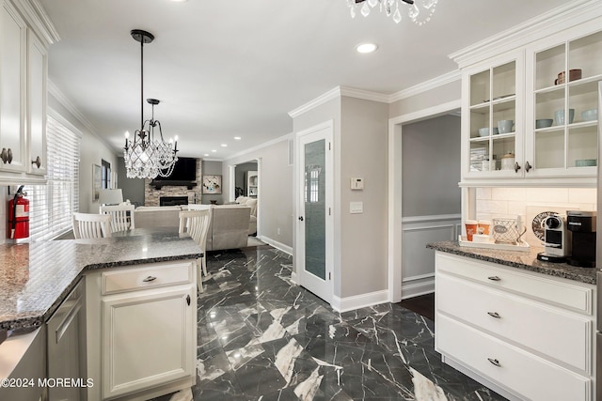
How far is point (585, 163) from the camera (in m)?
1.78
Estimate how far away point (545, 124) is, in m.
1.97
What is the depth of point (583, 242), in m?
1.67
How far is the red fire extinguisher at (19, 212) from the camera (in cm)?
211.7
